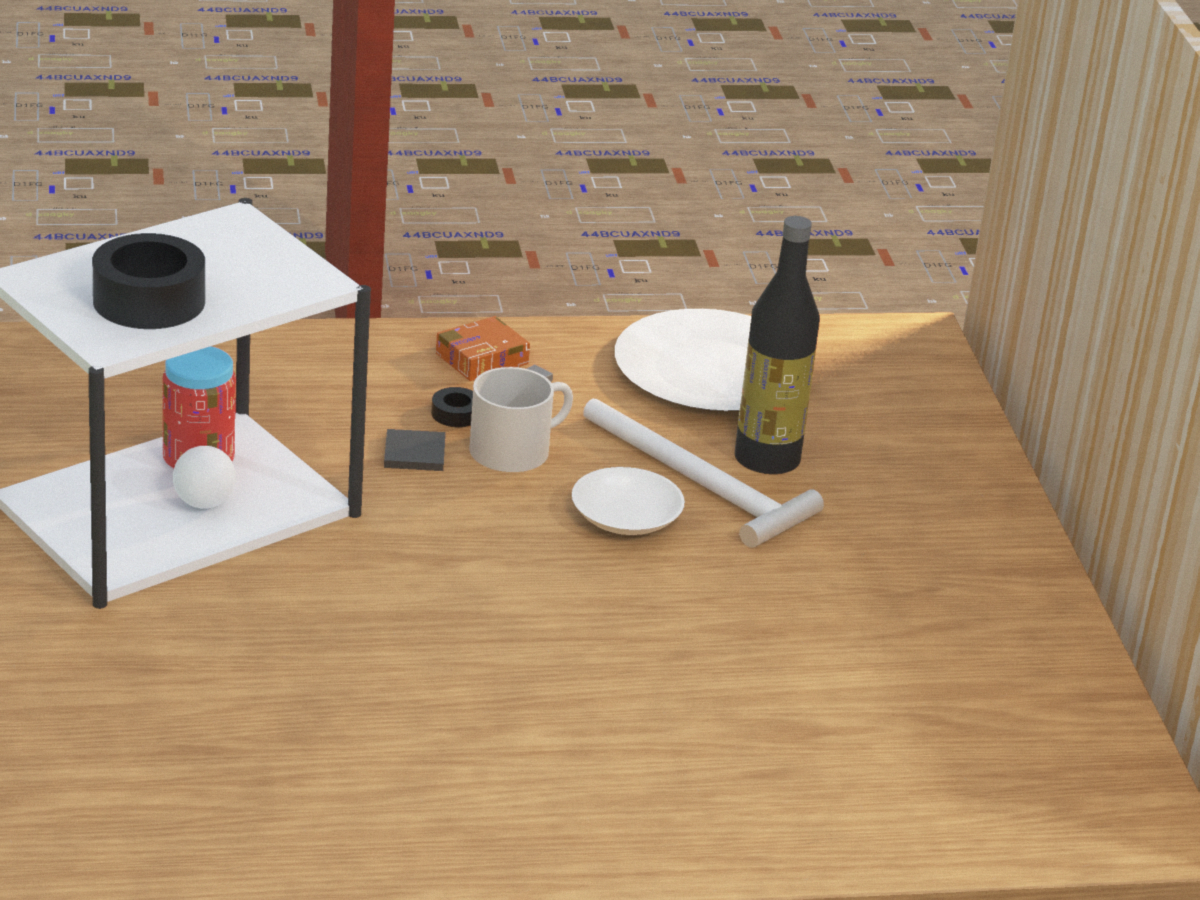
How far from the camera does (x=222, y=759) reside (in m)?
2.769

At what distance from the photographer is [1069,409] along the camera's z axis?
326.5 centimetres

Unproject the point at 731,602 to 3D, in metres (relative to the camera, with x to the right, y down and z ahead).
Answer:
(0.138, 0.160, 3.056)

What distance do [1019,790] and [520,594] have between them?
56.4cm

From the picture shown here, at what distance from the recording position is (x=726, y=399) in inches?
133.52

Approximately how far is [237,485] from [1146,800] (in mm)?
1023

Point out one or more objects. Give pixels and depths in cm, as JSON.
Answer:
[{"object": "hammer", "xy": [711, 477], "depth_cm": 321.9}]

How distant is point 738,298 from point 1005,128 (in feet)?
5.221

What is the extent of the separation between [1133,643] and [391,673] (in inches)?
31.21

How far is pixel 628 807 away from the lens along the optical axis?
9.043ft

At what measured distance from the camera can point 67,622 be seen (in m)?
2.934

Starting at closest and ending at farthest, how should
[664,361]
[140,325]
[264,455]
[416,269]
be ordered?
[140,325] < [264,455] < [664,361] < [416,269]

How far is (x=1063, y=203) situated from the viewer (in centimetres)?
327.3

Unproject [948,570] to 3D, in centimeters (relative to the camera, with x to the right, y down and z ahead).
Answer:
(37.6, 13.0, 313.9)

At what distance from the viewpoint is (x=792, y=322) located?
3.174 meters

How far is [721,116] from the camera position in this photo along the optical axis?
5.652m

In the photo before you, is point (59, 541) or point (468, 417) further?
point (468, 417)

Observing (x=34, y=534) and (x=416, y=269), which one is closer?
(x=34, y=534)
